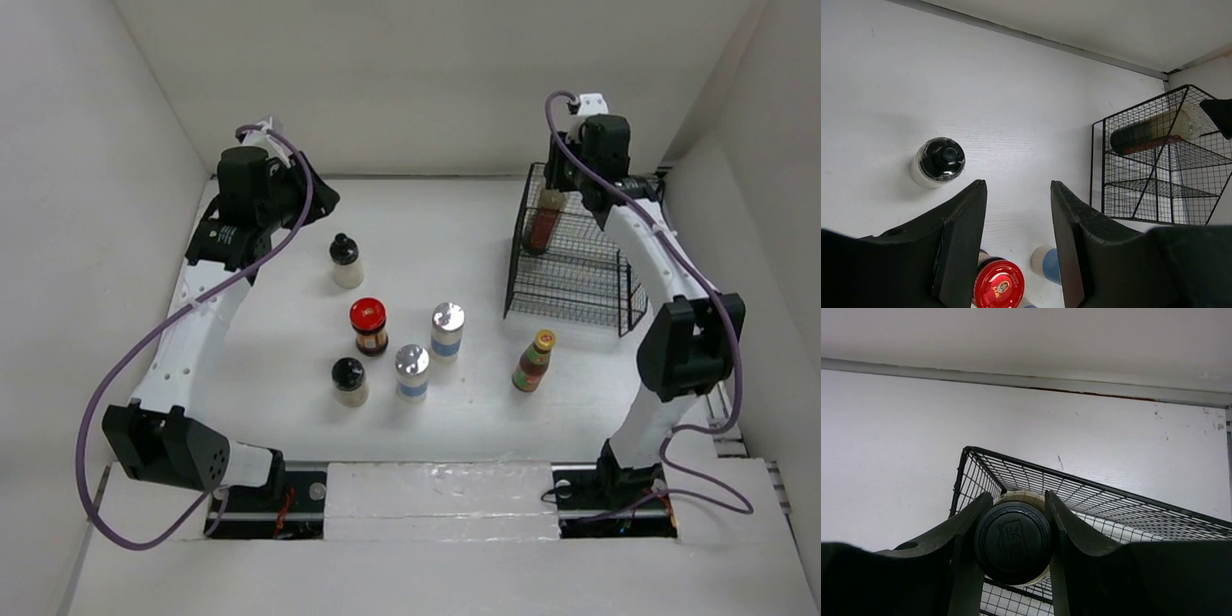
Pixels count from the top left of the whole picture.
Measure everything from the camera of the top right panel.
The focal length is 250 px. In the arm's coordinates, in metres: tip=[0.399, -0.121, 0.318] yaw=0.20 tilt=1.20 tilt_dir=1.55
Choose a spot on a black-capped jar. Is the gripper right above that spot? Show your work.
Black-capped jar: at (939, 162)
Going straight down, the gripper lands at: (933, 208)
Offset right in the picture ≈ -0.019 m (measured parallel to the ground, though from here the point appears right of the landing spot)
Offset up in the picture ≈ 0.050 m
Picture right, in the arm's axes = (cos(yaw), sin(yaw)) = (cos(0.20), sin(0.20)) = (0.980, 0.199)
Picture up, in the arm's axes = (-sin(yaw), cos(yaw)) = (-0.199, 0.980)
Move = offset right * picture right + offset up * picture up = -0.019 * (0.980, 0.199) + 0.050 * (-0.199, 0.980) = (-0.029, 0.045) m
Target = tip + move = (0.399, -0.121) + (-0.029, 0.045) = (0.370, -0.076) m
Length of the move = sqrt((-0.029)^2 + 0.045^2) = 0.054 m
Lined up (within 0.02 m)? 0.054 >= 0.02, so no
